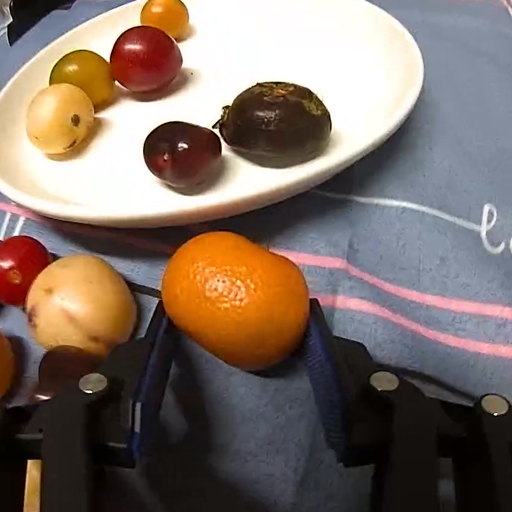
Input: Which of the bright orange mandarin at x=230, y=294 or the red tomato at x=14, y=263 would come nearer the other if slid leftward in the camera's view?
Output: the bright orange mandarin
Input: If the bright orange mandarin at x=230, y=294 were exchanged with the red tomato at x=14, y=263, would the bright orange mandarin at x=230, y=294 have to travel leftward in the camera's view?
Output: yes
